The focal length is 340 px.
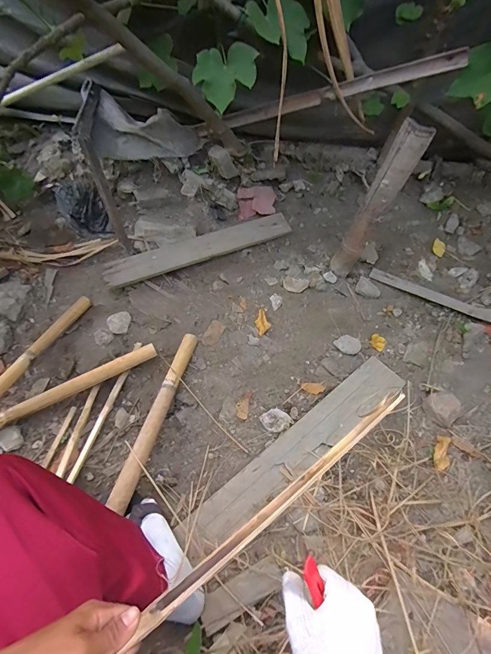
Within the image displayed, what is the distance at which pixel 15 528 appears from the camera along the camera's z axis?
402 mm

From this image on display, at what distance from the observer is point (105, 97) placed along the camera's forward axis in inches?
44.58

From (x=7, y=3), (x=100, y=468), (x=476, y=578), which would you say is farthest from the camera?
(x=7, y=3)

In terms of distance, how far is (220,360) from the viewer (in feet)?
3.017

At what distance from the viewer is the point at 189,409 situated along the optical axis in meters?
0.859

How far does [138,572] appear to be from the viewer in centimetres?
53.2

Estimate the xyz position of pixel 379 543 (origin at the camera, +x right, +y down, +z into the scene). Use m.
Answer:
(0.261, 0.422, 0.667)

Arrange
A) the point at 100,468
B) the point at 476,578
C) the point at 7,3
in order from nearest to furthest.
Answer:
the point at 476,578, the point at 100,468, the point at 7,3

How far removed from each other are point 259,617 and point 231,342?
584 millimetres

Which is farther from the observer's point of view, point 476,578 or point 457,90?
point 457,90

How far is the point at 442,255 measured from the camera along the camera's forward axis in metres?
1.086

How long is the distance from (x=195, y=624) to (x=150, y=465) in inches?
12.09

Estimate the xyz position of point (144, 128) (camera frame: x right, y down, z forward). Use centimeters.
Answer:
(-32.2, -63.8, 109.9)

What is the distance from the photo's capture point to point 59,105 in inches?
46.61

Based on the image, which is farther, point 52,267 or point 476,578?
point 52,267

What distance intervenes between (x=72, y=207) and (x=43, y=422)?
699mm

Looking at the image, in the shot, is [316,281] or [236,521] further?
[316,281]

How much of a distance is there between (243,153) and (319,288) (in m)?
0.530

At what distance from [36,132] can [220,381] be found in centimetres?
113.3

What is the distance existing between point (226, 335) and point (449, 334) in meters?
0.620

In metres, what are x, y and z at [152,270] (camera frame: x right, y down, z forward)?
(-0.277, -0.170, 1.025)

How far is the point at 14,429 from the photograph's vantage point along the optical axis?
2.712ft

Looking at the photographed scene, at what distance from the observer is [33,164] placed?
1.226 metres
